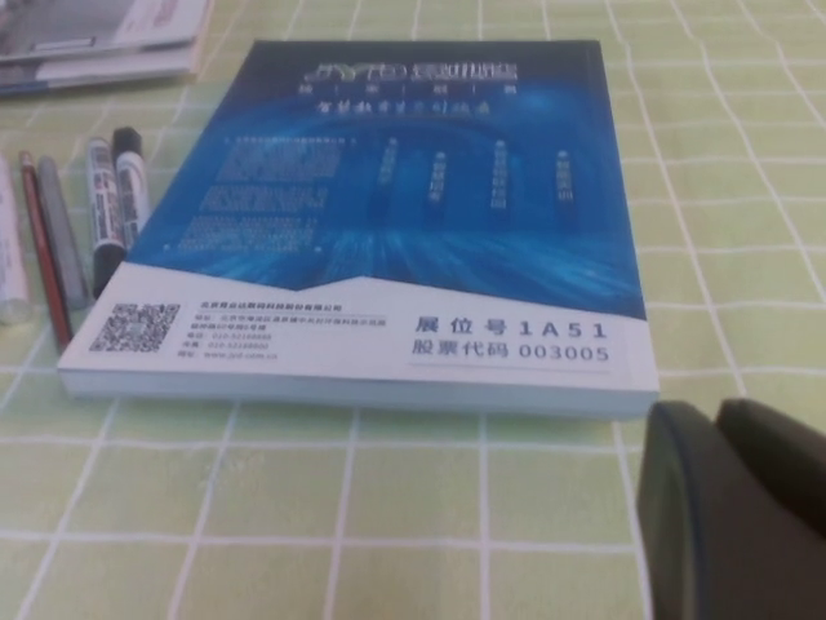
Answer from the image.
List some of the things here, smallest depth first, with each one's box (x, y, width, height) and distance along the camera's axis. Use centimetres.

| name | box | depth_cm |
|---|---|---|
| blue book | [58, 41, 600, 377] | 33.9 |
| brown pencil | [19, 151, 53, 200] | 34.6 |
| gray pen | [37, 156, 53, 154] | 38.2 |
| magazine | [0, 0, 213, 97] | 51.5 |

